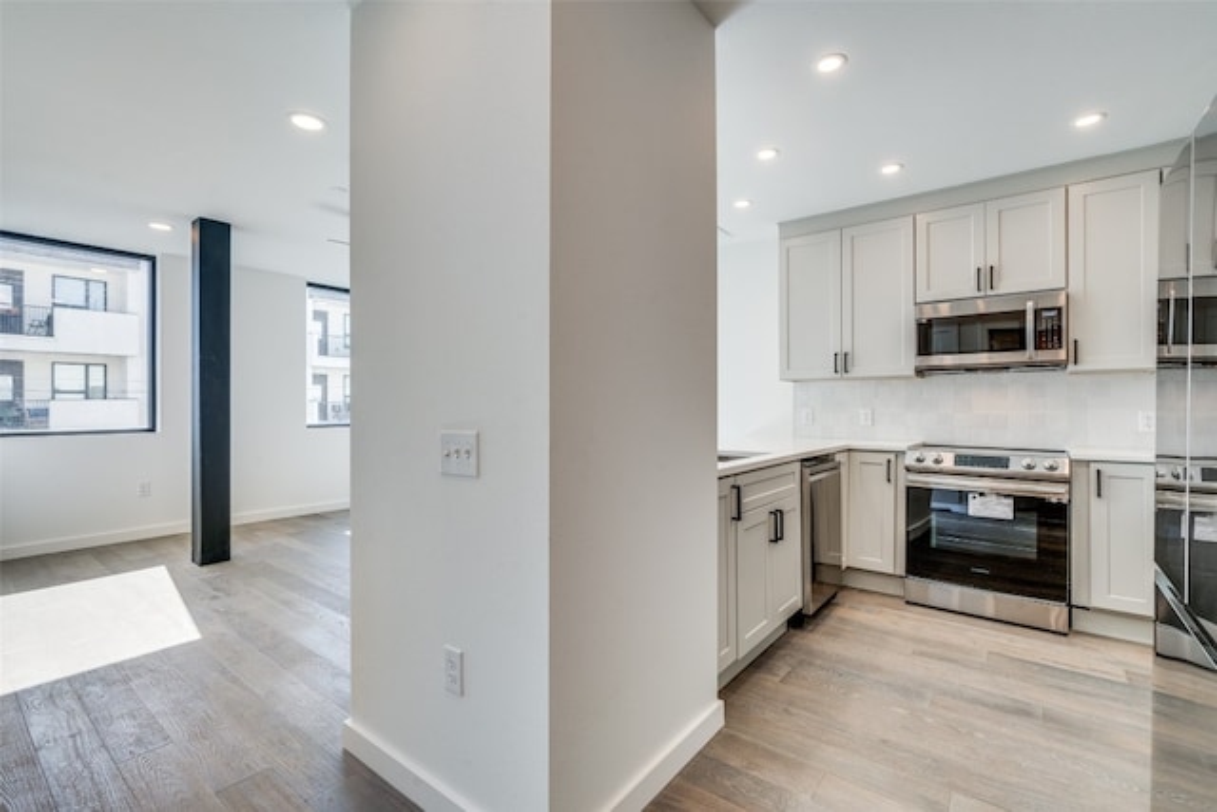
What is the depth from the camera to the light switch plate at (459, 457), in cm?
146.4
